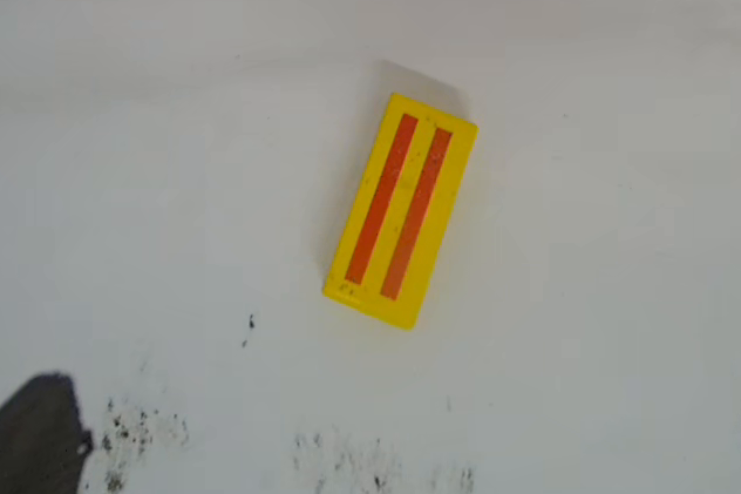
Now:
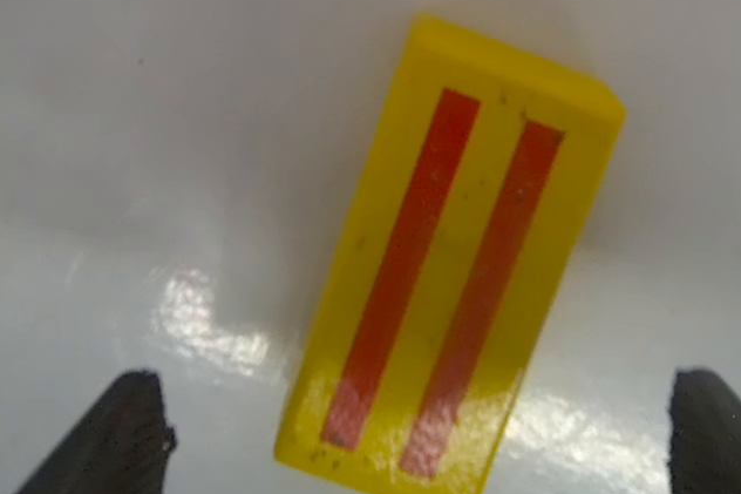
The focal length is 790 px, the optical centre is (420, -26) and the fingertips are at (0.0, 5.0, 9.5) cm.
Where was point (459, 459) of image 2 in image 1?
[408, 288]
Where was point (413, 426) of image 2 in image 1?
[387, 271]
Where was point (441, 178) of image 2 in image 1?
[401, 152]
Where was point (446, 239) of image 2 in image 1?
[402, 181]
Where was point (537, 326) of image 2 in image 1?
[444, 224]
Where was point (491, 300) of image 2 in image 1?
[422, 210]
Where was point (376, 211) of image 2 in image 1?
[373, 166]
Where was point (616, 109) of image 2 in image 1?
[475, 126]
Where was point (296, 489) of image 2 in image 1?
[331, 316]
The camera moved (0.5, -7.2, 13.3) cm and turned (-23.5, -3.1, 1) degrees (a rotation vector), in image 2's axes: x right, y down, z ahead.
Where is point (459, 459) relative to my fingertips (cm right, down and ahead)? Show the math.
Same point in image 1: (408, 288)
Lens distortion: small
Without the rotation = (408, 288) rotated by (23.5, 3.1, -1) degrees = (453, -51)
Parallax in y = -51 - 459 = -510 px
Pixels from centre = -51 - (-26) = -25 px
Depth = (focal length * move down - pixels from centre * move ahead) / parallax = (790 * (-7.2) - (-25) * 13.3) / (-510) = (-5688 - (-332.5)) / (-510) = -5355.5 / (-510) = 10.5 cm
Right of the camera ~ 0.5 cm
Down from the camera ~ 6.0 cm
Offset = (right, down, depth) - fingertips = (0.5, 6.0, 10.5) - (0.0, 5.0, 9.5) = (0.5, 1.0, 1.0) cm
Would the fingertips close on that exact spot? maybe
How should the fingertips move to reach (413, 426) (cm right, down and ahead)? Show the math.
Same point in image 1: (387, 271)
Lens distortion: small
Without the rotation = (387, 271) rotated by (23.5, 3.1, -1) degrees = (433, -66)
Parallax in y = -66 - 426 = -492 px
Pixels from centre = -66 - (-26) = -40 px
Depth = (focal length * move down - pixels from centre * move ahead) / parallax = (790 * (-7.2) - (-40) * 13.3) / (-492) = (-5688 - (-532)) / (-492) = -5156 / (-492) = 10.5 cm
Right of the camera ~ -0.1 cm
Down from the camera ~ 5.6 cm
Offset = (right, down, depth) - fingertips = (-0.1, 5.6, 10.5) - (0.0, 5.0, 9.5) = (-0.1, 0.6, 1.0) cm
Would the fingertips close on that exact spot? maybe
